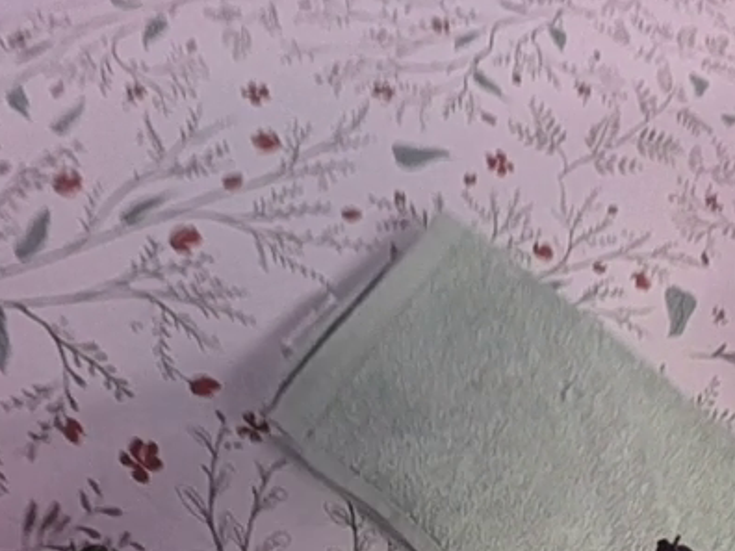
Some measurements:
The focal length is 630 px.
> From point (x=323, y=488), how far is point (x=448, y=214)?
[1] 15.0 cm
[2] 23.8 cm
1
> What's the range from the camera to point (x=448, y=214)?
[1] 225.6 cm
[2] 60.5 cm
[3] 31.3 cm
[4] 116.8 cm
3
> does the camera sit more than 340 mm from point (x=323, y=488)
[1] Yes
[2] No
2
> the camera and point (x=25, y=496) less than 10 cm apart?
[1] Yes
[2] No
2
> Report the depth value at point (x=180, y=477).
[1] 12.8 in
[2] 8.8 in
2
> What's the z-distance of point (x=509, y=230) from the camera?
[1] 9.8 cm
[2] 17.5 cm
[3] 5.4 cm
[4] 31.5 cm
4
